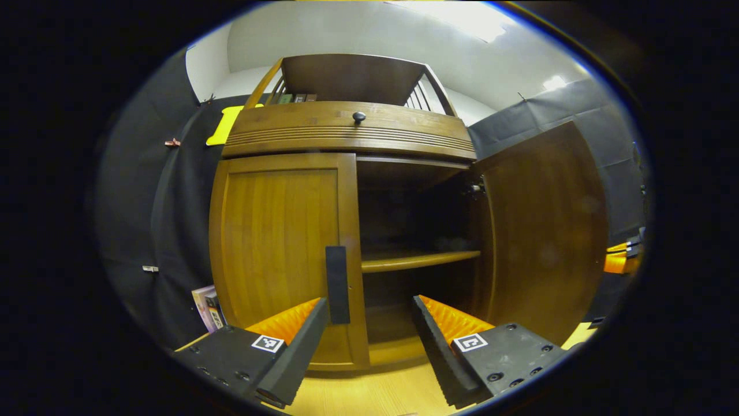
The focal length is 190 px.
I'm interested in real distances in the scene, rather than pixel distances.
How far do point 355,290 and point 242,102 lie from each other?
1256 millimetres

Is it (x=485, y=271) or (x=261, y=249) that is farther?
(x=485, y=271)

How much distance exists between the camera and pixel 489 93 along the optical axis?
5.404 feet

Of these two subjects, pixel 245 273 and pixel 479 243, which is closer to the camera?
pixel 245 273

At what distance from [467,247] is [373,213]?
0.404m

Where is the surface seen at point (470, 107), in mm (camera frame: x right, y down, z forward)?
(1301, -1500, 1728)

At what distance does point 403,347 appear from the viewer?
0.370m

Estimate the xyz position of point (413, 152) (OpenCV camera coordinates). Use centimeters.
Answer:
(9.4, -13.7, 35.2)

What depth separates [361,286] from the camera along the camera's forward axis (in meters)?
0.294

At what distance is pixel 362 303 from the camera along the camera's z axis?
292 mm

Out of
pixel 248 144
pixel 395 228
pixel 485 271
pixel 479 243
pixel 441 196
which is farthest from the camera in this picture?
pixel 395 228

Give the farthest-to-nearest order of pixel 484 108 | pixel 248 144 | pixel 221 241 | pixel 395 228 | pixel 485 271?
1. pixel 484 108
2. pixel 395 228
3. pixel 485 271
4. pixel 248 144
5. pixel 221 241

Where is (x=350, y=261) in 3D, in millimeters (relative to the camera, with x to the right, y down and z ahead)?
(-29, 95, 297)

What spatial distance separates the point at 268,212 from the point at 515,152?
18.40 inches

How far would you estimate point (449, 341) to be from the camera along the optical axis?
0.070m

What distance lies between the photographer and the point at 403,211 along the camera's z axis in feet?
2.427

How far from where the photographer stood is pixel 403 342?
396mm

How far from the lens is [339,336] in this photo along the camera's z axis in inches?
10.83

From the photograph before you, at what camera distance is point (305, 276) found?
0.281 metres

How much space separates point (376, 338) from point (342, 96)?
3.667ft

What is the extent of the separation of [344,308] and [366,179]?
38.3 centimetres

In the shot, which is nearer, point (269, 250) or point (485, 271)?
point (269, 250)

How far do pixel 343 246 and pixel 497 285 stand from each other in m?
0.329
